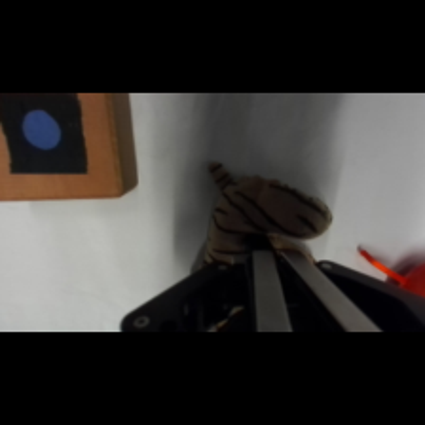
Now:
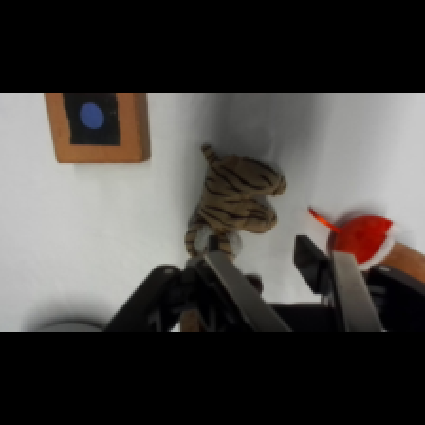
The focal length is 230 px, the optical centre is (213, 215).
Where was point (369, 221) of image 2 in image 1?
out of view
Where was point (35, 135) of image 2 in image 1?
out of view
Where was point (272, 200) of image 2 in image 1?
[308, 239]
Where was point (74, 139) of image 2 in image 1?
[17, 166]
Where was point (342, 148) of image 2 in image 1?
[407, 167]
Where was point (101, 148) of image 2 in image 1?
[59, 179]
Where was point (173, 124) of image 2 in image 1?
[168, 138]
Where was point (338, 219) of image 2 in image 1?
[397, 263]
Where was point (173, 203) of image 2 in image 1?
[171, 247]
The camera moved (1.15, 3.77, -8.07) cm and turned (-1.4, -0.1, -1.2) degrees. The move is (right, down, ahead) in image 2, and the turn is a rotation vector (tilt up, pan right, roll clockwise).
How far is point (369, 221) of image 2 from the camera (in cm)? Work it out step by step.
Match in image 1: out of view, so can't triangulate
Depth ~ 26.3 cm
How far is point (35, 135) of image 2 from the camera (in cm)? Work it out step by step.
Match in image 1: out of view, so can't triangulate
Depth ~ 26.5 cm
